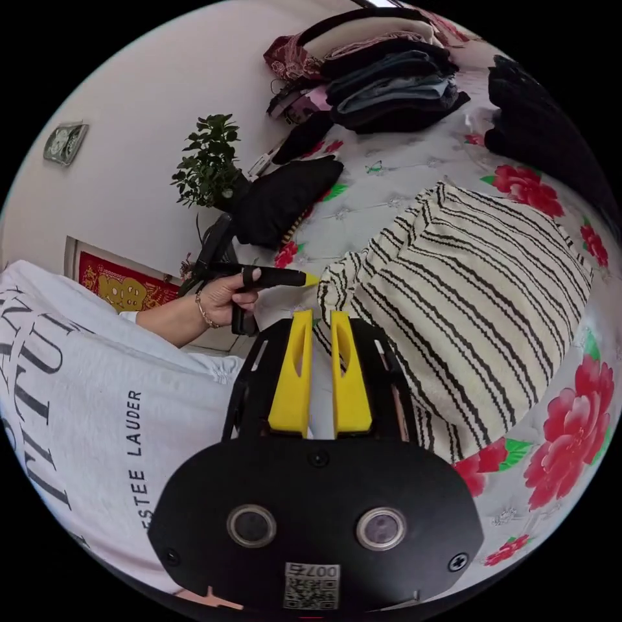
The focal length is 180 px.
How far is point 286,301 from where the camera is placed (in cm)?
38.5
